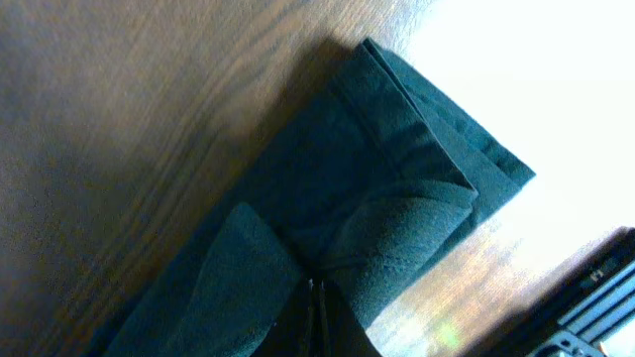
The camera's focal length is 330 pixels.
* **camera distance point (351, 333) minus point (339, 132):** -15.6cm
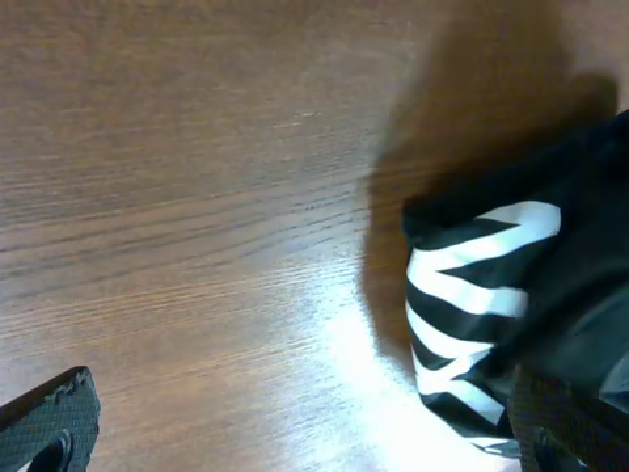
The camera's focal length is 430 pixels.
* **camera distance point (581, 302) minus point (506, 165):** -3.4cm
